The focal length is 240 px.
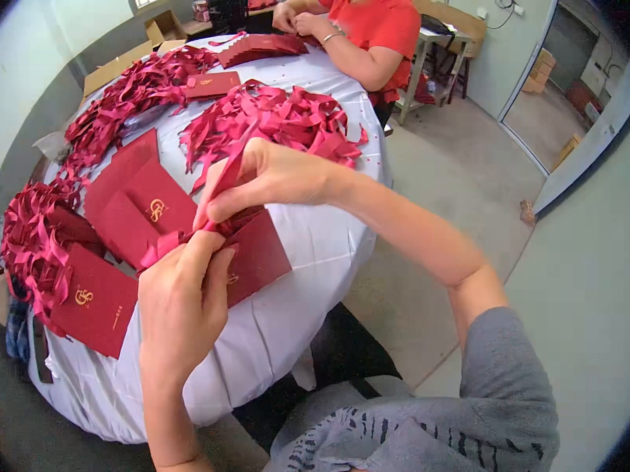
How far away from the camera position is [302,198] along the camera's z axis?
0.20 metres

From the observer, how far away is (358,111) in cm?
46.0

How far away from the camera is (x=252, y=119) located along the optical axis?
376 millimetres

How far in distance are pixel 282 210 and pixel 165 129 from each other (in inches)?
15.77

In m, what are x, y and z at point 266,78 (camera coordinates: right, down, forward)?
(-0.122, -0.408, 0.524)

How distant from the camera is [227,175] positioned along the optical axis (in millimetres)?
160

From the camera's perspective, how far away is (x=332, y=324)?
0.55 m

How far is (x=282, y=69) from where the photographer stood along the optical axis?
55.1cm

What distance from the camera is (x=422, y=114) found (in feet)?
7.61

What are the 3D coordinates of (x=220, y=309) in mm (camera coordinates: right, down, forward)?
(-71, 55, 165)

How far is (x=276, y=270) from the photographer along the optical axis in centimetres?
29.9

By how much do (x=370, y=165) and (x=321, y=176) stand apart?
0.761 feet

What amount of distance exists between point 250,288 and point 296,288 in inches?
2.37

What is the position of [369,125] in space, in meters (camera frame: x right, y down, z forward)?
(0.109, -0.221, 0.441)

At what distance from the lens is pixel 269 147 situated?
18.3cm

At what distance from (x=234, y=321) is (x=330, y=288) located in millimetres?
132
